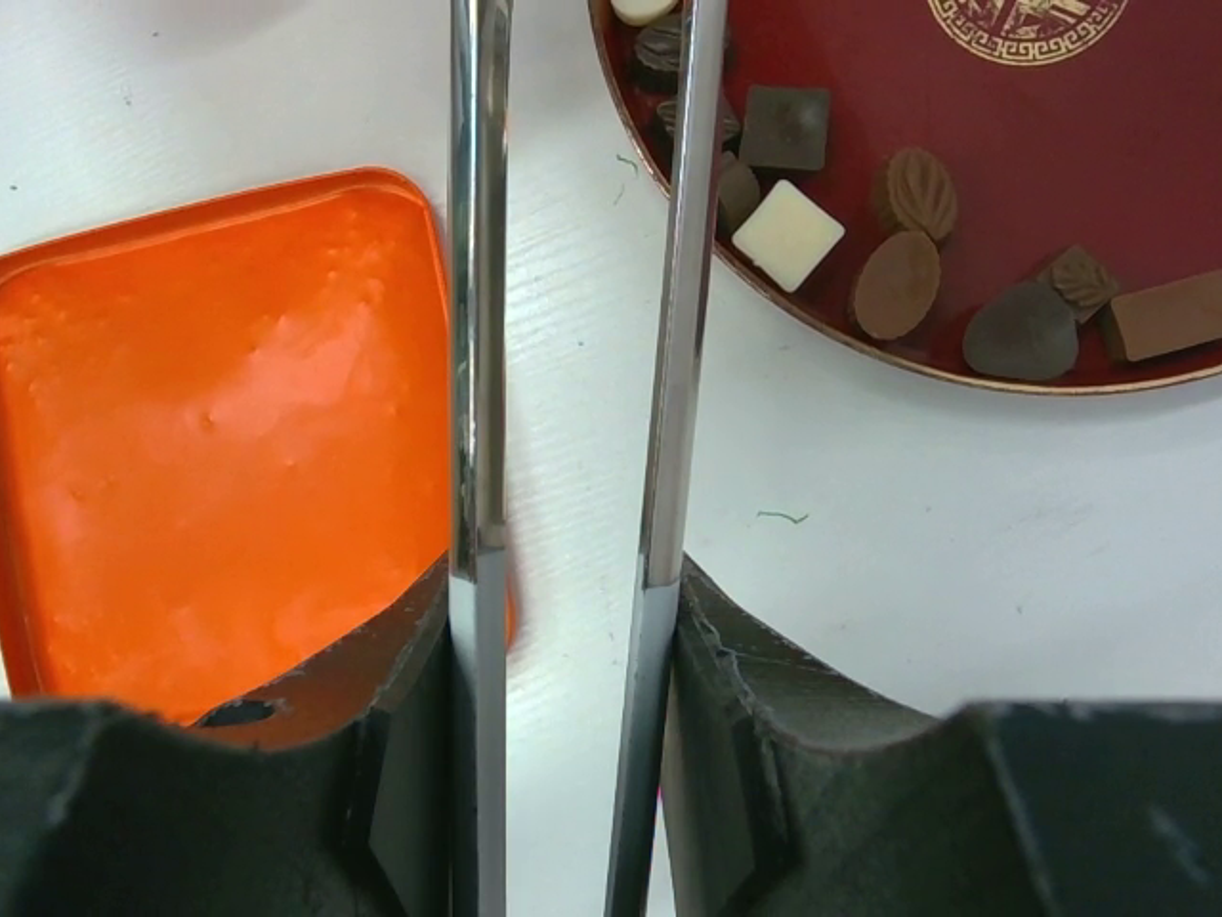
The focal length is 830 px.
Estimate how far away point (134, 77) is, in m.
0.31
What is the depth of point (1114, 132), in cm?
27.5
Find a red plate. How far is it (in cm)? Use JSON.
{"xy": [1152, 132], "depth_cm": 27.4}
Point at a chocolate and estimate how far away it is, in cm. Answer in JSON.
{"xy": [1163, 319], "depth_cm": 25.7}
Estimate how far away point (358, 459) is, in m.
0.30
